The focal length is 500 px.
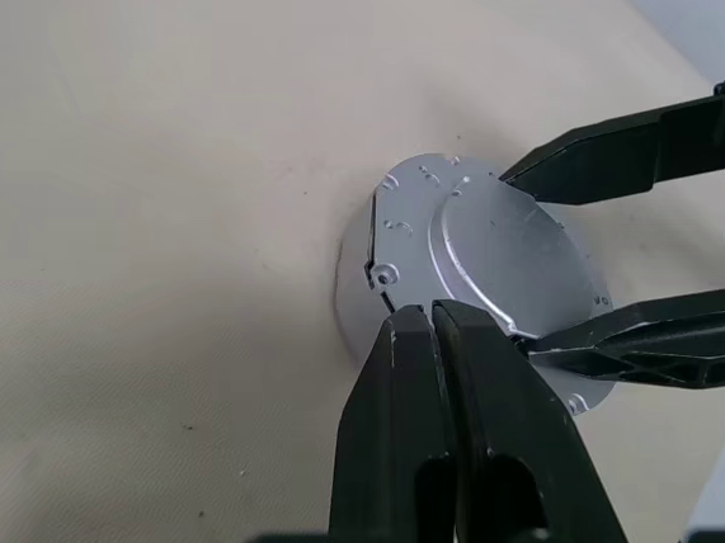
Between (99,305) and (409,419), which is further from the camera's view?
(99,305)

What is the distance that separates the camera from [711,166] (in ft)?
0.526

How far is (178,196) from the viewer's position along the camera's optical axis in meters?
0.147

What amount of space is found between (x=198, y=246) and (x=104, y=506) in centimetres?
6.7

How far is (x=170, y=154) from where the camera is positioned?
152 millimetres

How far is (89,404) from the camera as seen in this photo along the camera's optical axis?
116 mm

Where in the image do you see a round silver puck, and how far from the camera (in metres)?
(475,253), 0.145 metres

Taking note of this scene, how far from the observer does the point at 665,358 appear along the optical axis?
4.55 inches

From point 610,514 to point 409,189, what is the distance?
0.112 metres

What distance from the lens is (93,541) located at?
104 mm

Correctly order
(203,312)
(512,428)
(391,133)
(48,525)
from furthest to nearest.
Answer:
(391,133) > (203,312) > (48,525) > (512,428)

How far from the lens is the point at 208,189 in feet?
0.502

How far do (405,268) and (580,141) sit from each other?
0.243 feet

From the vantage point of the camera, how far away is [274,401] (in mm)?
131

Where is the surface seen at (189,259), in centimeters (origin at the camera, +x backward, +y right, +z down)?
(-14.0, -4.8, -0.3)

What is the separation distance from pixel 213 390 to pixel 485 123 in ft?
0.617

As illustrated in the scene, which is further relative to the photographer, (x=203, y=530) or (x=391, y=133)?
(x=391, y=133)

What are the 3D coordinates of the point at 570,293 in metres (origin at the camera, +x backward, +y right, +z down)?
(-0.154, 0.064, 0.007)
